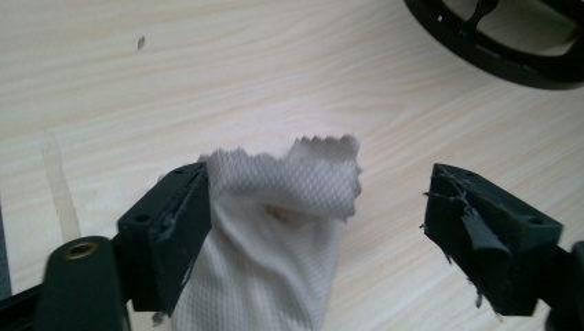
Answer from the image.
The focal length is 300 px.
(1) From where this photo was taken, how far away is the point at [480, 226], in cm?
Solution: 7.3 cm
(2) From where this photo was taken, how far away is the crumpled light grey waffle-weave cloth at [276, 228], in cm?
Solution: 19.8 cm
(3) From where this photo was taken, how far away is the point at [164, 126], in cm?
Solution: 22.3 cm
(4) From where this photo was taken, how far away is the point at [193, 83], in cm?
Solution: 24.5 cm
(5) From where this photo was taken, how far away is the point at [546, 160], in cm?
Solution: 26.8 cm
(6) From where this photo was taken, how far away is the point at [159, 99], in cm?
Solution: 23.2 cm
